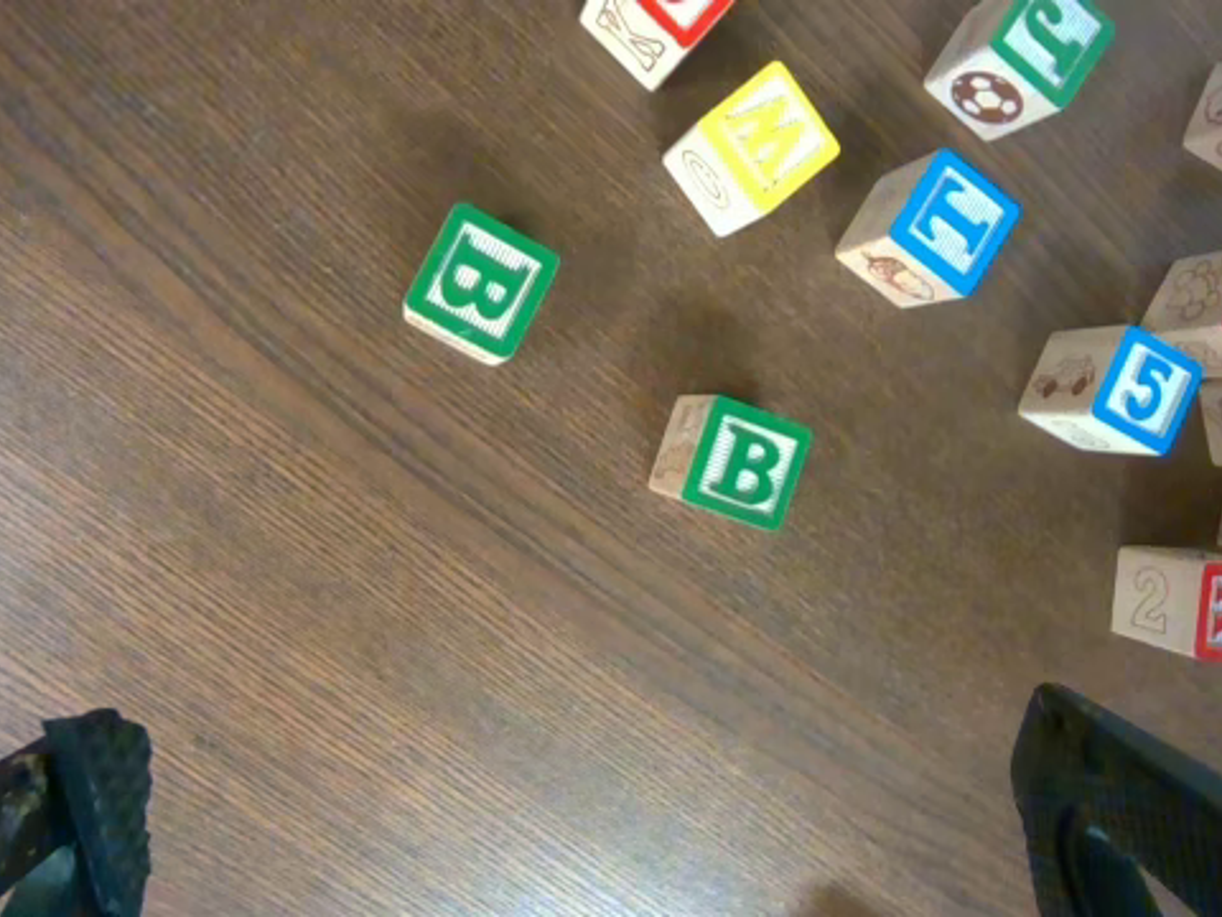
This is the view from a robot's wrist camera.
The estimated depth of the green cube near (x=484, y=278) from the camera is 8 in.
